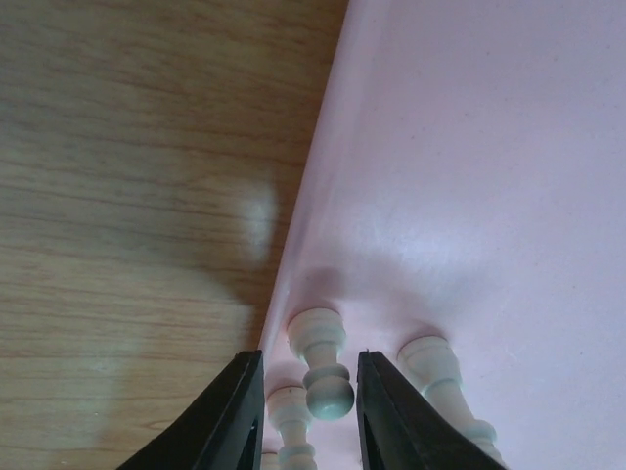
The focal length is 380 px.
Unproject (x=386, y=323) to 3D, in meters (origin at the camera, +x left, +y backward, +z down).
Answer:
(-0.023, -0.115, 0.026)

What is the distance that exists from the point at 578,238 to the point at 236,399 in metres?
0.101

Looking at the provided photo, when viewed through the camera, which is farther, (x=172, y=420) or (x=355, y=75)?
(x=172, y=420)

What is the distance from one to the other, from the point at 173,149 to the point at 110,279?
0.040 metres

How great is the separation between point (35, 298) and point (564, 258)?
145mm

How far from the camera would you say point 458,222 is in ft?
0.320

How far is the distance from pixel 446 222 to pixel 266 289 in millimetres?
51

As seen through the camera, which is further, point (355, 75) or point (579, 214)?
point (579, 214)

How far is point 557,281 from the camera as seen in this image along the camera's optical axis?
0.115 metres

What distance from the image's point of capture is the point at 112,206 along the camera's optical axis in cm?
8.6

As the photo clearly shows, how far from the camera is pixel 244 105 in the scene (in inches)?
3.07

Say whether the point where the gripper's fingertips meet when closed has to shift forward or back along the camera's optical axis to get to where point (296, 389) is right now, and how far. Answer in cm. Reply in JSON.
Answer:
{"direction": "forward", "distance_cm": 2.8}

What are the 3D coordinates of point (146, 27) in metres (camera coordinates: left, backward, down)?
(0.029, -0.068, -0.038)

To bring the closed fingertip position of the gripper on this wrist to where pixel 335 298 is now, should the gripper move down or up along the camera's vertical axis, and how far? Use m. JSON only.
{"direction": "up", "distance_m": 0.017}

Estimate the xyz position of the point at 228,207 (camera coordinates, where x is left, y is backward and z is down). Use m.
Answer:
(0.019, -0.090, -0.007)

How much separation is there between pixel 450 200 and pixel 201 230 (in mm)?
61

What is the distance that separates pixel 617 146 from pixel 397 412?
84 mm

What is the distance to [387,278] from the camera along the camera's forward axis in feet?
0.345

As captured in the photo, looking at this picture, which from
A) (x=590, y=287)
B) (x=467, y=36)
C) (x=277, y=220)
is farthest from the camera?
(x=590, y=287)

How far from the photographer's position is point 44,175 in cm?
8.0

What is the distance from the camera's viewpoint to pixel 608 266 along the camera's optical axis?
4.51 inches

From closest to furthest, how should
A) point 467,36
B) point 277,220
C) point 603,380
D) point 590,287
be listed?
point 467,36, point 277,220, point 590,287, point 603,380

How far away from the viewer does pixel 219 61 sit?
0.073 meters

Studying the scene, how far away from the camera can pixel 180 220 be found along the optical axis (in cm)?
9.0

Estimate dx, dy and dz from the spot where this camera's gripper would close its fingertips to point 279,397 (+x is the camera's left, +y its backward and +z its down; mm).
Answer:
(10, -28, 17)

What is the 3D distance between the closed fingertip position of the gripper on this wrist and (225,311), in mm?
31

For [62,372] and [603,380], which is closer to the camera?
[62,372]
